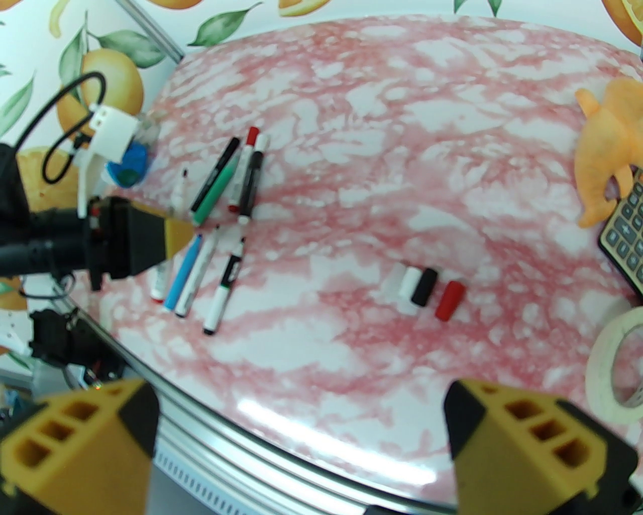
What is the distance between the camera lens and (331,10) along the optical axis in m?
0.559

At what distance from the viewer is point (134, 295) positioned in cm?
49.8

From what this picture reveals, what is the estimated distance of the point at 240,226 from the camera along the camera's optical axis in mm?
449

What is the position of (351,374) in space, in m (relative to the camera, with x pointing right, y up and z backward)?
(0.050, -0.132, -0.317)

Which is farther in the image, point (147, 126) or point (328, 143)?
point (147, 126)

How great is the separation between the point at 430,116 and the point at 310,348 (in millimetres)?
318

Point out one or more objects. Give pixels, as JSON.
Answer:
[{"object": "calculator", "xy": [625, 236]}]

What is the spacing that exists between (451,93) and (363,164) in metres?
0.164

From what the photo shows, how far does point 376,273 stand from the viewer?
346mm

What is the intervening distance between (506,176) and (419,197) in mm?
107

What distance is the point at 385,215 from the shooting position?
14.39 inches

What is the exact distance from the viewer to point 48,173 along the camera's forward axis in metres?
0.607

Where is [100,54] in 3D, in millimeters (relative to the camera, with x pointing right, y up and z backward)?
(-522, 486, -631)

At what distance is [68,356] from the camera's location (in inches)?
16.16

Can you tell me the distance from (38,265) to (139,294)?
0.293m

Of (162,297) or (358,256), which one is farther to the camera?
(162,297)

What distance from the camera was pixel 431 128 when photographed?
37.9 cm

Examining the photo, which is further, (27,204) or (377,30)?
(377,30)
